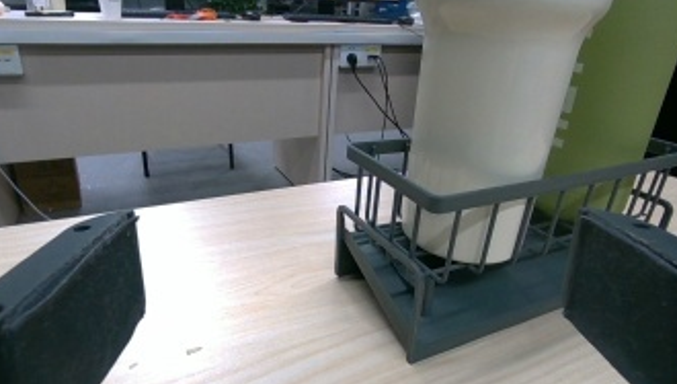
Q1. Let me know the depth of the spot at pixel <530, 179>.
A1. About 25.2 cm

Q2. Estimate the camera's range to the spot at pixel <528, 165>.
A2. About 24.7 cm

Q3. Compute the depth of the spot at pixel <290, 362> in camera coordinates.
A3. About 25.0 cm

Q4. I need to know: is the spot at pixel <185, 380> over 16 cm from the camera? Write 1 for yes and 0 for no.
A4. 1

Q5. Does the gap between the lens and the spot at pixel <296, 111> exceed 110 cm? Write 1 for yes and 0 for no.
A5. 1

